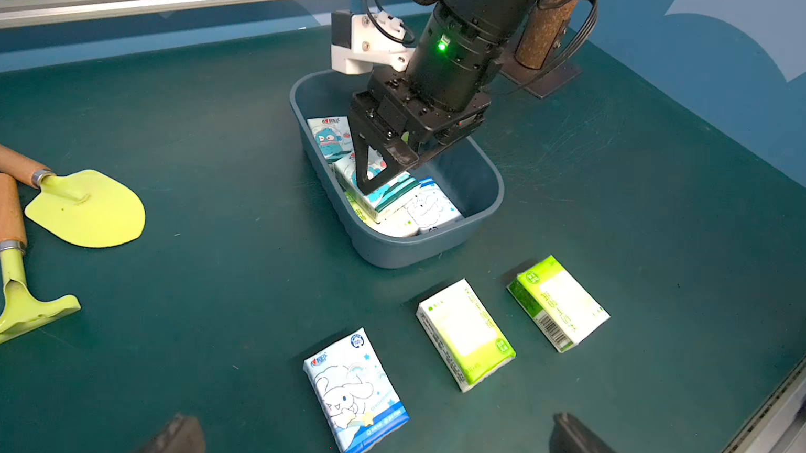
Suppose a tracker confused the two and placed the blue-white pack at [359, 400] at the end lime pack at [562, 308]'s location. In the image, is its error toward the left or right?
right
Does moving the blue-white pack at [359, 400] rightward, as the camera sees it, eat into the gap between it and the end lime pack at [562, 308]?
yes
